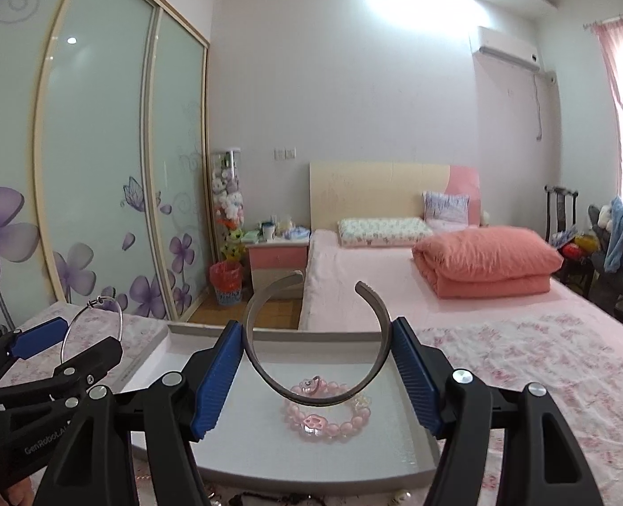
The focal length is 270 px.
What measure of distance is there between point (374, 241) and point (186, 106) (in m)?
1.731

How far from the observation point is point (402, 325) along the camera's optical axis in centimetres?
10.7

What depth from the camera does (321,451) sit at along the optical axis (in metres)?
0.202

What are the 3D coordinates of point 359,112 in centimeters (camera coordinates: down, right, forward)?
(-116.0, 38.8, 202.9)

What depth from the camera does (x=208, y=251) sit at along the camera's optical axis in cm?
225.6

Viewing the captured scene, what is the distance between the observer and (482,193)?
2.143m

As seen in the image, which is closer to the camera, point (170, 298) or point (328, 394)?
point (328, 394)

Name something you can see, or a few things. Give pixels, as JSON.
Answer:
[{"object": "pink bead bracelet", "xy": [329, 427]}, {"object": "wide open silver cuff", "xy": [256, 360]}]

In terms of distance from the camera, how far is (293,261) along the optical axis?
2007mm

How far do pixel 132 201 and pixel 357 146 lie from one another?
1.707 m

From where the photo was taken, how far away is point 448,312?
986mm

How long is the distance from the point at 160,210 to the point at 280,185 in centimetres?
102.6

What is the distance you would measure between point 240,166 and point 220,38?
1306 millimetres

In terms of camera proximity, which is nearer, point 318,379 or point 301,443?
point 301,443

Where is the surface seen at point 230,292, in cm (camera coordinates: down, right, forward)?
(29.5, -61.1, 199.3)

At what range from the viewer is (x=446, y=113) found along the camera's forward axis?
77.57 inches

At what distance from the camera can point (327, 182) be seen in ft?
7.009

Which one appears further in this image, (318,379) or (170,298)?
(170,298)
